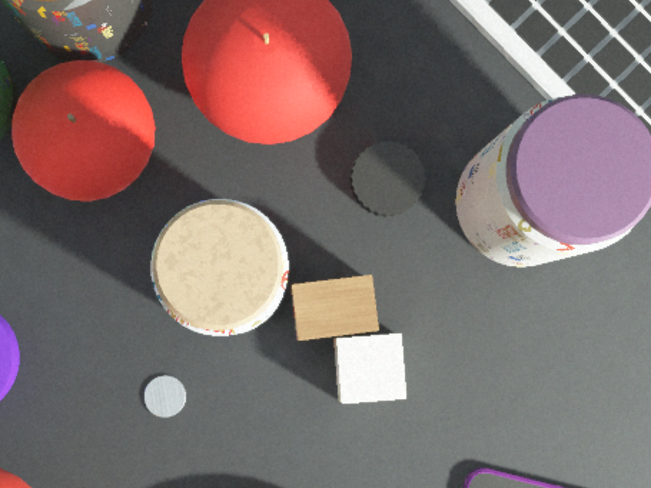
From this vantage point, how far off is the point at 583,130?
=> around 511 mm
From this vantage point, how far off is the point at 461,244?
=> around 652 mm
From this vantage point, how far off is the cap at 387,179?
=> around 638 mm
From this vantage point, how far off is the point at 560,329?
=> around 651 mm
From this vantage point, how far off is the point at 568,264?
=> around 654 mm
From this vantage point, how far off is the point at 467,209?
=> around 614 mm
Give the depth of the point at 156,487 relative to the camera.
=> around 638 mm
